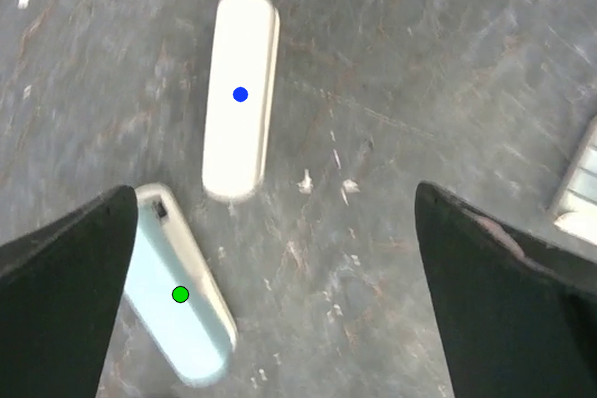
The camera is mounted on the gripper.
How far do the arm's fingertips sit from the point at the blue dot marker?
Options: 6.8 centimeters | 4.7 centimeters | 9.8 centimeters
9.8 centimeters

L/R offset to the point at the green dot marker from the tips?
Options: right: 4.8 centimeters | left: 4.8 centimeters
left: 4.8 centimeters

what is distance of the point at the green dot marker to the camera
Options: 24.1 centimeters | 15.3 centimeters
24.1 centimeters

